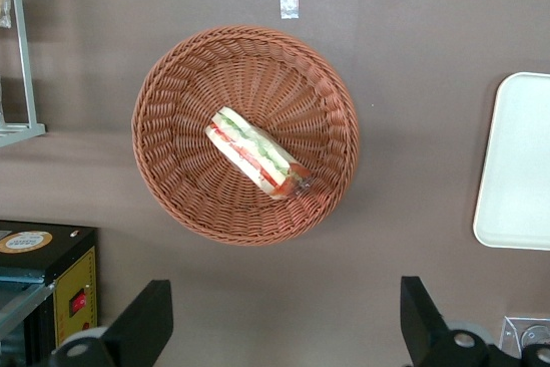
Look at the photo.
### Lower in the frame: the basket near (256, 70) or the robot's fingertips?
the robot's fingertips

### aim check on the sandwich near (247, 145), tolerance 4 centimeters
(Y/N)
N

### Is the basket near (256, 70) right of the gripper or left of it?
left

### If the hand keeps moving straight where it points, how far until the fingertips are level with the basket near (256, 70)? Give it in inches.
approximately 15.1 inches

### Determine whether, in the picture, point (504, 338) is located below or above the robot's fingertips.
below

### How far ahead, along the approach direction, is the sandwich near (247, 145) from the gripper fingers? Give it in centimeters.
approximately 31.9 centimeters

